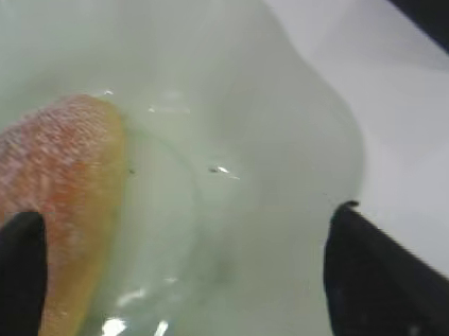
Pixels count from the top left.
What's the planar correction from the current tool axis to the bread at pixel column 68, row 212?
left 41 millimeters, down 31 millimeters
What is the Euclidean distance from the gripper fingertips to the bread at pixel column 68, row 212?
81 millimeters
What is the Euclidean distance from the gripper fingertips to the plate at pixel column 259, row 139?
134 millimeters
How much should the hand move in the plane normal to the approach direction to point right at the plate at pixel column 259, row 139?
right 37 millimeters, down 29 millimeters
